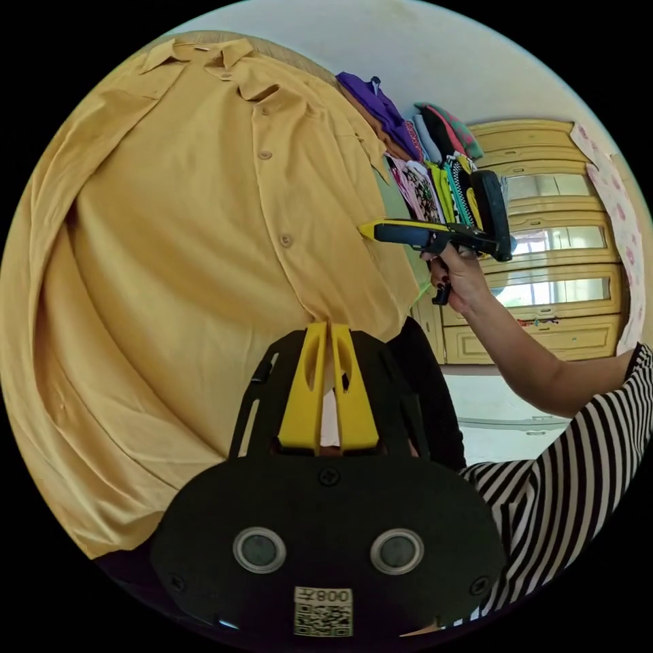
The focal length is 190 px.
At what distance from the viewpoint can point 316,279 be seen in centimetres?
19.8

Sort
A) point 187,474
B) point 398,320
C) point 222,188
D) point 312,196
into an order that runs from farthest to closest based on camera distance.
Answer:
point 398,320
point 312,196
point 222,188
point 187,474

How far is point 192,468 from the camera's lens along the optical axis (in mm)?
98

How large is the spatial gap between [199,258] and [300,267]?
0.096 m

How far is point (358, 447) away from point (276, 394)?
0.129 ft

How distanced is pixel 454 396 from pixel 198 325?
2031mm

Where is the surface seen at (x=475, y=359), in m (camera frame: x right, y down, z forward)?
(1.269, 0.231, 1.369)

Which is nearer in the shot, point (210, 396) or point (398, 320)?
point (210, 396)

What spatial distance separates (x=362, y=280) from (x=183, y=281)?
212 millimetres

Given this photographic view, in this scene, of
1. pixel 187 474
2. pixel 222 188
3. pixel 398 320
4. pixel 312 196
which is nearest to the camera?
pixel 187 474

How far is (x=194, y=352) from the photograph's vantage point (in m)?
0.112

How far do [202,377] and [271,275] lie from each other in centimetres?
10.0

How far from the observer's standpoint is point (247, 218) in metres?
0.143

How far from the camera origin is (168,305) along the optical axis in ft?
0.328

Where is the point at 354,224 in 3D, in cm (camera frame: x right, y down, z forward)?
(3.8, -15.8, 25.2)

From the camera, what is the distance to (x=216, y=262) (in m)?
0.125

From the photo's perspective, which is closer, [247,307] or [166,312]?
[166,312]

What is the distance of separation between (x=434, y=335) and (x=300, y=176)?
1646 mm

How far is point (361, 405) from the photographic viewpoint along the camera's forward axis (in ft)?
0.242

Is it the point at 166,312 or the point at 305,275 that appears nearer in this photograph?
the point at 166,312

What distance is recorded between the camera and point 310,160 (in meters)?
0.195

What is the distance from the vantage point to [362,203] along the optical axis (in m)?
0.274

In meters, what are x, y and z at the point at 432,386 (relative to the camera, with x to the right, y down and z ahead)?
(0.209, 0.108, 0.344)
